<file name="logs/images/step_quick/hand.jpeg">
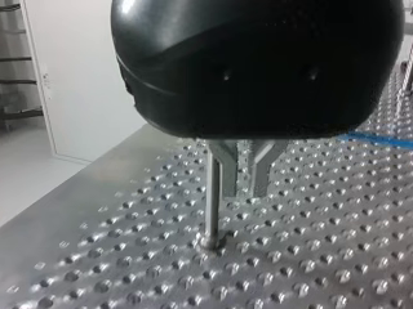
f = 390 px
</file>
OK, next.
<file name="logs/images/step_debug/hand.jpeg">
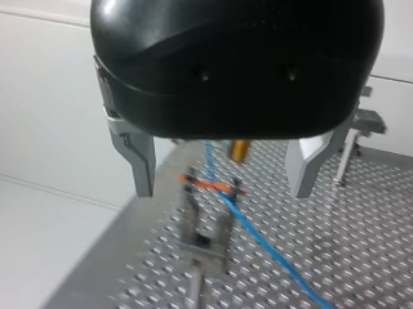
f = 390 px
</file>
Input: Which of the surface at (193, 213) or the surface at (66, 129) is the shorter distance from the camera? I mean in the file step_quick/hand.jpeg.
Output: the surface at (193, 213)
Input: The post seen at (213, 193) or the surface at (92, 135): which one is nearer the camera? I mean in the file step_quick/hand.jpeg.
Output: the post seen at (213, 193)
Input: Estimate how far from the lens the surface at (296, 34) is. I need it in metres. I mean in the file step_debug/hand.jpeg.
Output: 0.08 metres
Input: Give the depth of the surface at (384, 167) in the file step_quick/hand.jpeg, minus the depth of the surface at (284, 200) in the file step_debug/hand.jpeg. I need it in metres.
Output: -0.18 metres
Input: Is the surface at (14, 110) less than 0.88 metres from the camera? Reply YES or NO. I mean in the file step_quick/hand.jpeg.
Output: NO
